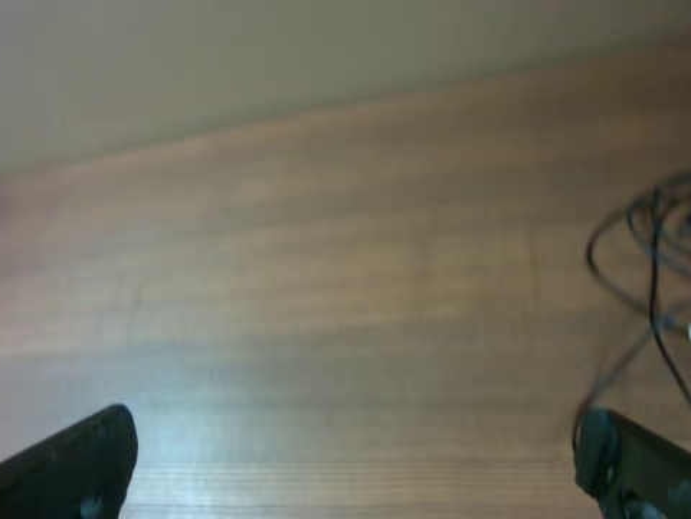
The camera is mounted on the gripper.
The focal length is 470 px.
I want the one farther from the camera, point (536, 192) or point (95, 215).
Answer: Point (95, 215)
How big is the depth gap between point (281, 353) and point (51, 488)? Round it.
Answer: 38 cm
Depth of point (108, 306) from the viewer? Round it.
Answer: 56 cm
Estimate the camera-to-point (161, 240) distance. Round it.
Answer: 61 cm
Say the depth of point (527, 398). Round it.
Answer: 36 cm
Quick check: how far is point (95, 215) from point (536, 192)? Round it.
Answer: 60 cm
